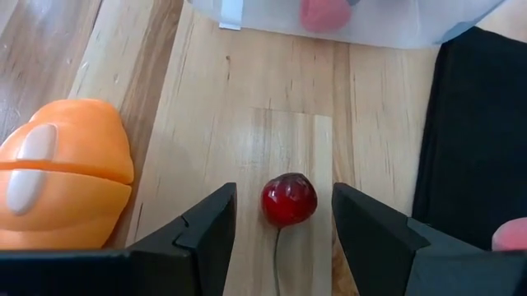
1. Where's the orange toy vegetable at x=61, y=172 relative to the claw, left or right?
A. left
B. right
A
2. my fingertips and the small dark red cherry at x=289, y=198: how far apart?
0.5 centimeters
